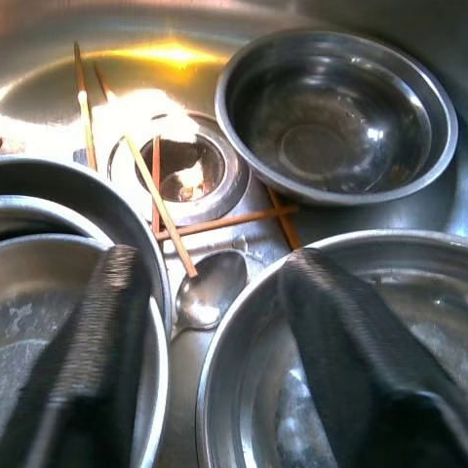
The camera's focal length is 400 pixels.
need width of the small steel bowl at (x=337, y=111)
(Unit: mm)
160 mm
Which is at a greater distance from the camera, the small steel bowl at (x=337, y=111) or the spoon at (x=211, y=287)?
The small steel bowl
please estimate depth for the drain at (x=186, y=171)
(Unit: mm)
314 mm
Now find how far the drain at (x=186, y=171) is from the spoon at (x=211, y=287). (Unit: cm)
10.6 cm
